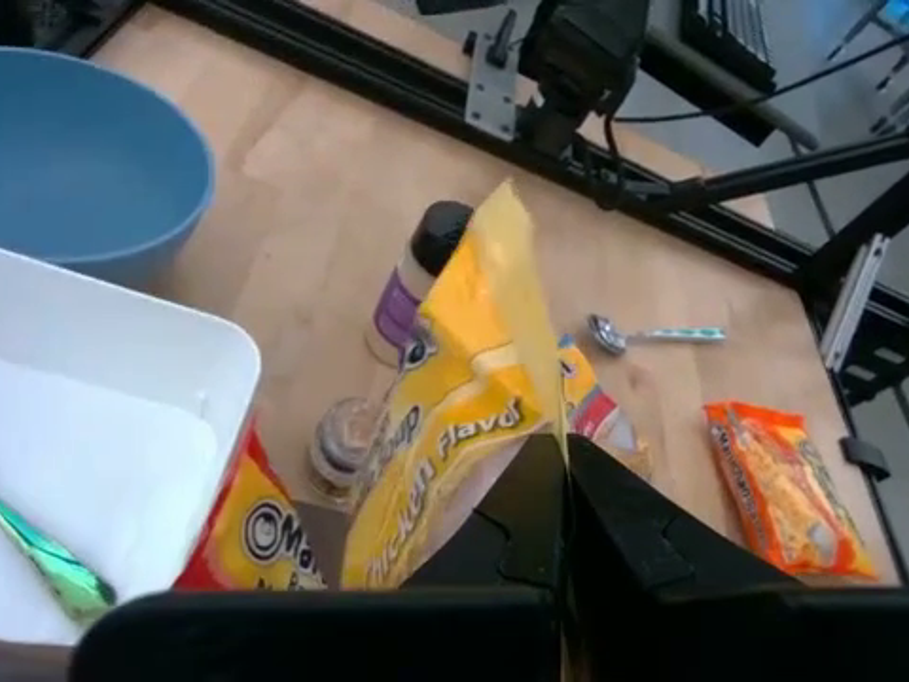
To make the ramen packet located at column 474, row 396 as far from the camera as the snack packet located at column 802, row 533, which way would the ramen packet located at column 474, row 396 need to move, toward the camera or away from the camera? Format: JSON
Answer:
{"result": "away from the camera"}
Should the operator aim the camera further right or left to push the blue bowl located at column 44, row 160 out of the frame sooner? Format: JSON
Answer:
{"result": "right"}
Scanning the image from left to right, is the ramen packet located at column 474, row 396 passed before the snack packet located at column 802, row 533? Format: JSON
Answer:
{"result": "yes"}
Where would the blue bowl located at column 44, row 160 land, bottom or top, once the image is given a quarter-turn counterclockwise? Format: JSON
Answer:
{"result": "bottom"}
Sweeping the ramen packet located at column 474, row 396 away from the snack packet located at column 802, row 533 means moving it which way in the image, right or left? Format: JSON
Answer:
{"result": "left"}
